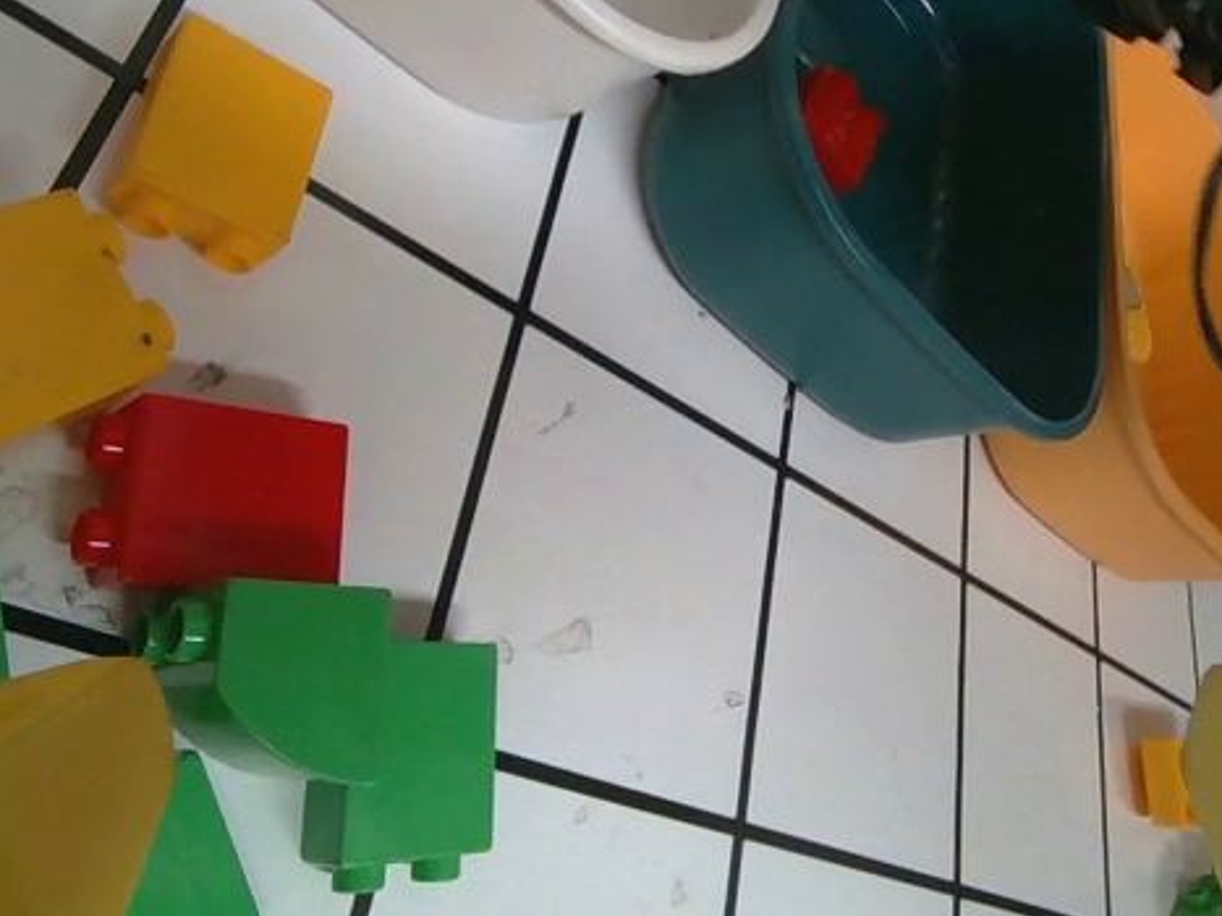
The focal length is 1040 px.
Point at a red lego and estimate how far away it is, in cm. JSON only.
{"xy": [215, 488], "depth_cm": 17.8}
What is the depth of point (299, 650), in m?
0.17
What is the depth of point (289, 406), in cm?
20.7
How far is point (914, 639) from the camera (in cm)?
33.4
